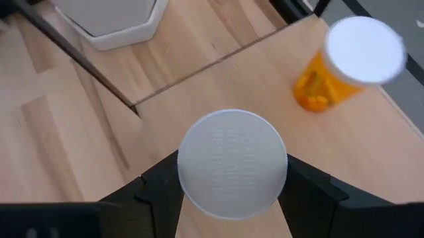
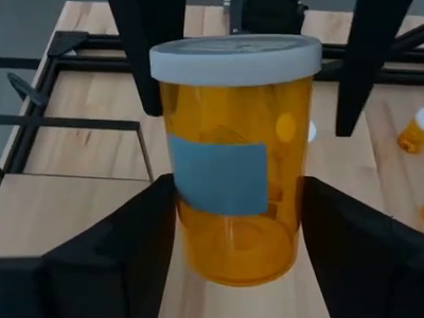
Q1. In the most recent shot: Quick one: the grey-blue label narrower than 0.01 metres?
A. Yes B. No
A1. B

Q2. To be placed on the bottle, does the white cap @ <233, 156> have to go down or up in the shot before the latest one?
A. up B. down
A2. A

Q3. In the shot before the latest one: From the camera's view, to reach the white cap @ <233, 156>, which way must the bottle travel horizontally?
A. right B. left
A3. B

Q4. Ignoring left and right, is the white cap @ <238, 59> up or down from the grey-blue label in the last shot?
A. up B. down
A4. A

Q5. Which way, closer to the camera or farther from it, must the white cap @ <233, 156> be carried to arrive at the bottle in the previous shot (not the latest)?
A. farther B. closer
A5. A

